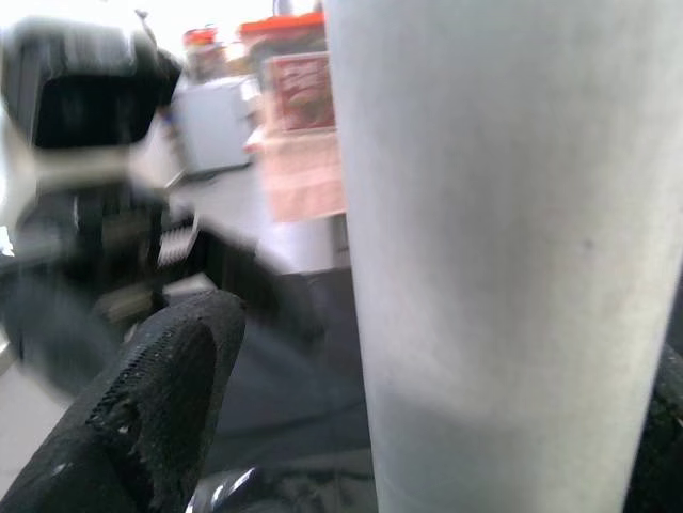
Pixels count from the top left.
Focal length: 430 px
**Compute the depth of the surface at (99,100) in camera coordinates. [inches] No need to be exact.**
About 5 in

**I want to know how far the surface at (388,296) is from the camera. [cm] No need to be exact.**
About 6 cm

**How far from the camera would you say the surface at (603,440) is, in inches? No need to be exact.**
About 2 in

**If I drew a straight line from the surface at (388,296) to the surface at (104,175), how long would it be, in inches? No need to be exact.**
About 5 in

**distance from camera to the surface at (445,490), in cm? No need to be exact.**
About 7 cm

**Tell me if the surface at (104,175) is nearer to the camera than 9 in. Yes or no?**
Yes

